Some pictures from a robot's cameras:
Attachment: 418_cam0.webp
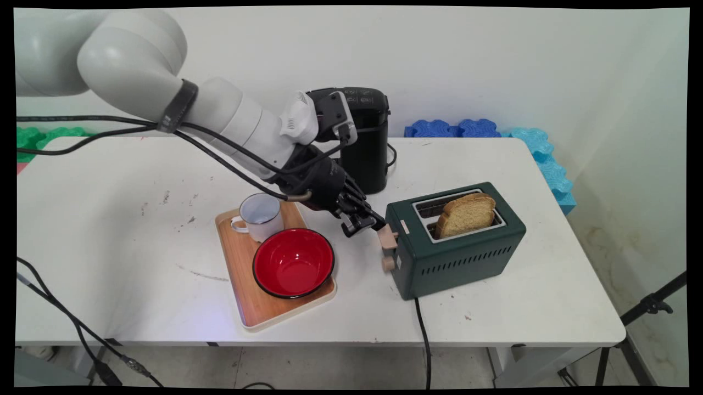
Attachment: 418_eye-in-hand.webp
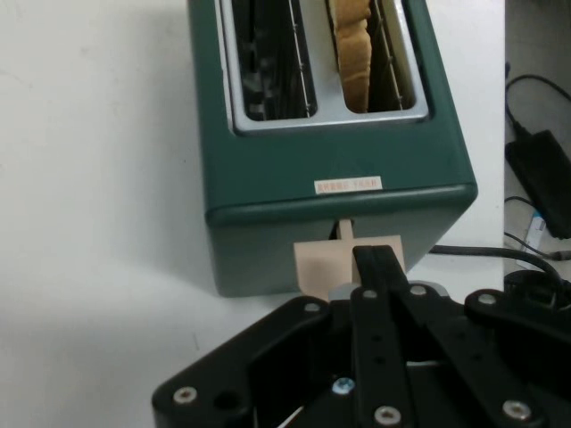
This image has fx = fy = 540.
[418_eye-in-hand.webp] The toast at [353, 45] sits 251 millimeters from the camera.
